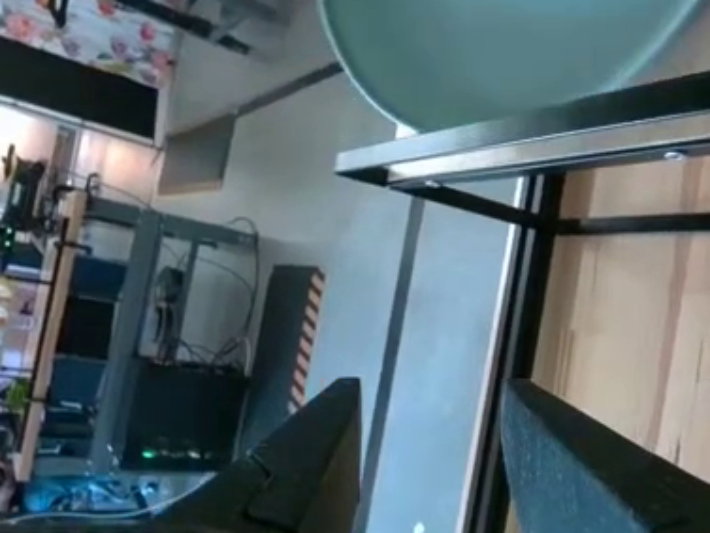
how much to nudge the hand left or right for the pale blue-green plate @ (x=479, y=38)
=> right by 1.3 inches
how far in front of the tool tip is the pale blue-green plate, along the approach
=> 8.4 inches
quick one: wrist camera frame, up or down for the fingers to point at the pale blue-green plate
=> up
